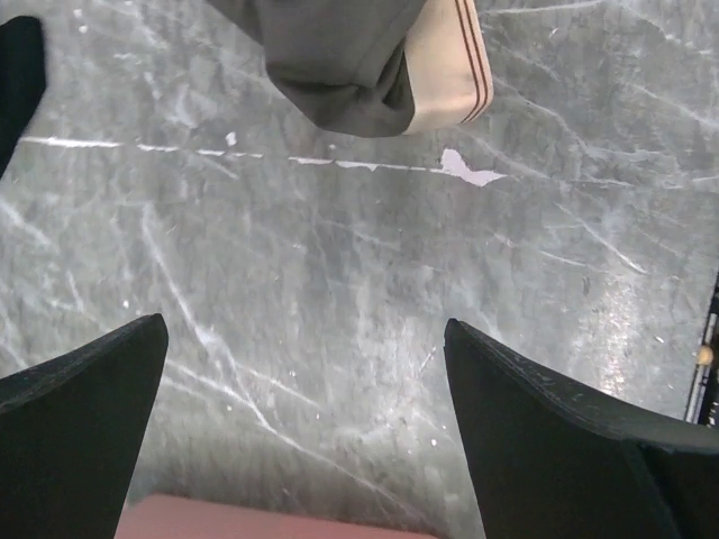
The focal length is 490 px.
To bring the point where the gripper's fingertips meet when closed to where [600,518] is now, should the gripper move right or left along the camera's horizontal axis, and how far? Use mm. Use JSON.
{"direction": "right", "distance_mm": 51}

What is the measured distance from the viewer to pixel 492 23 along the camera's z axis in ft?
0.804

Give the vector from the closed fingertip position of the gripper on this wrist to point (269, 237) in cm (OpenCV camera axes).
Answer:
(-3.6, -3.7, 13.3)

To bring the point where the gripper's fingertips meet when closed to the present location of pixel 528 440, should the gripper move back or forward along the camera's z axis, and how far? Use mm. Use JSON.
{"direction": "back", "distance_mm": 56}

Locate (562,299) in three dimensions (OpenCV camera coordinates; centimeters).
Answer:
(10.3, 1.5, 25.5)

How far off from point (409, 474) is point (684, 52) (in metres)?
0.254

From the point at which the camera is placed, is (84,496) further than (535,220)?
No

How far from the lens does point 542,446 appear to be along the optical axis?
0.086 m

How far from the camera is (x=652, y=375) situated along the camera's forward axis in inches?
9.90

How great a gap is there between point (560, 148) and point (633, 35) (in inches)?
2.31

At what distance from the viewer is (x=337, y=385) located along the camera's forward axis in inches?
11.17

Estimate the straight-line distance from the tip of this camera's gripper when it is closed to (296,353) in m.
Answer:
0.143

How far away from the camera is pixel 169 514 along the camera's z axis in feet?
0.943

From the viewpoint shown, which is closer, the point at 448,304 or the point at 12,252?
the point at 448,304

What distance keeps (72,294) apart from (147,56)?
0.533 feet

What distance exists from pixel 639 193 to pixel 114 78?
0.987 feet

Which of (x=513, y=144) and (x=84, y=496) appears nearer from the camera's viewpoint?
(x=84, y=496)

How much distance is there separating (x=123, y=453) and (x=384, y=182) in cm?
19.0

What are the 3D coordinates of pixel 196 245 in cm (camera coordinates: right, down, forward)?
(-10.0, -1.5, 29.0)

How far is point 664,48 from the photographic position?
0.765 ft

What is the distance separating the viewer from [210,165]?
0.282 m

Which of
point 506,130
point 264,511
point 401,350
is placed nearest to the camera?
point 506,130

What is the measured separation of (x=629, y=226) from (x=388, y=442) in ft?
0.562

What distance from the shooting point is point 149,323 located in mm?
135

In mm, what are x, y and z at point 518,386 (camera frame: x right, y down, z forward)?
(31, 23, 96)

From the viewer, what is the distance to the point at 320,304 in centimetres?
28.0

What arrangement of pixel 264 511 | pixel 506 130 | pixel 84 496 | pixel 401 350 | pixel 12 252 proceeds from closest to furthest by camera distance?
1. pixel 84 496
2. pixel 506 130
3. pixel 401 350
4. pixel 264 511
5. pixel 12 252
